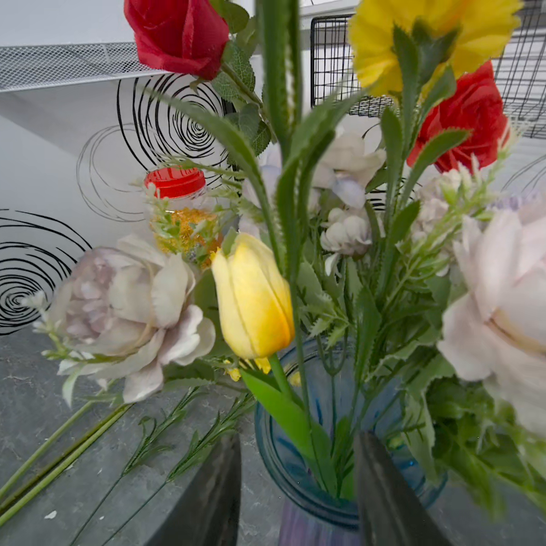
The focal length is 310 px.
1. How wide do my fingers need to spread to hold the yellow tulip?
The breadth of the yellow tulip is about 0.026 m.
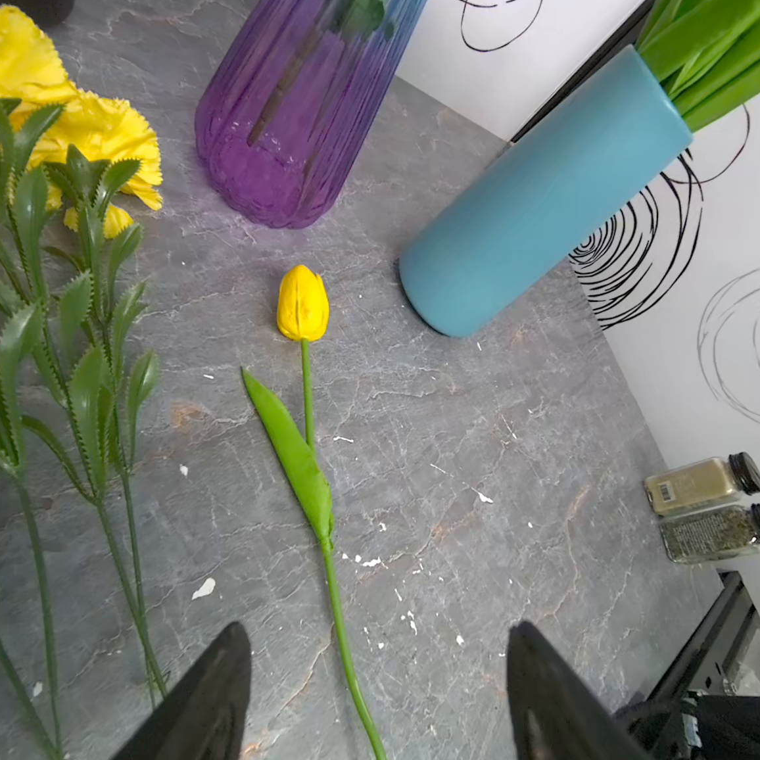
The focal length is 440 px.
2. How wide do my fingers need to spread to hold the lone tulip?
The breadth of the lone tulip is about 0.033 m.
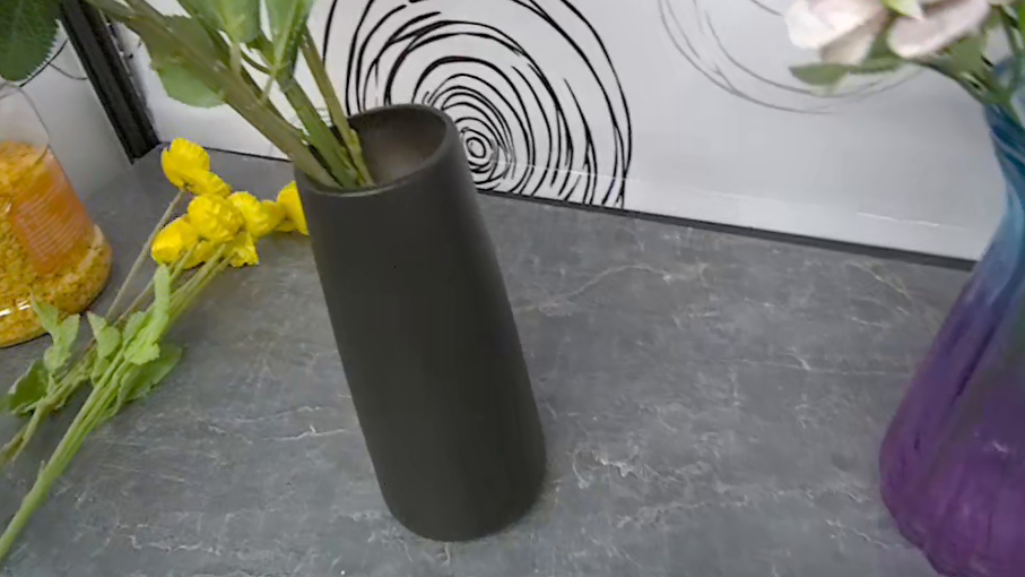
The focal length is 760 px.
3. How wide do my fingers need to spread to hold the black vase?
The breadth of the black vase is about 0.083 m.
